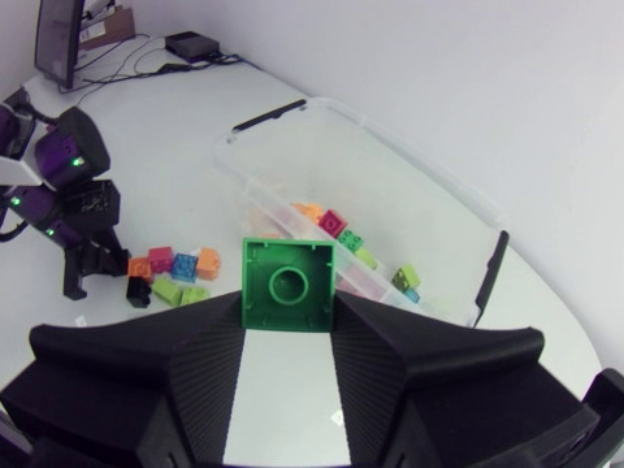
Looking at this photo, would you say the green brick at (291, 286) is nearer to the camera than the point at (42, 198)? yep
